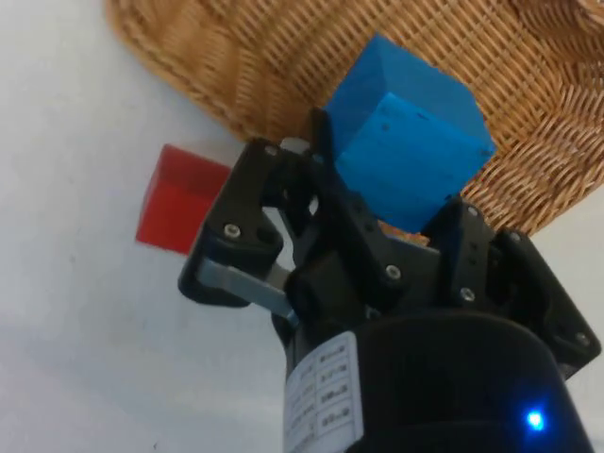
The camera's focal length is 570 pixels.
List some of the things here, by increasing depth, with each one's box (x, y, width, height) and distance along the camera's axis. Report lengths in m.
- red block: [136, 145, 94, 109]; 0.360 m
- wicker basket: [106, 0, 498, 233]; 0.367 m

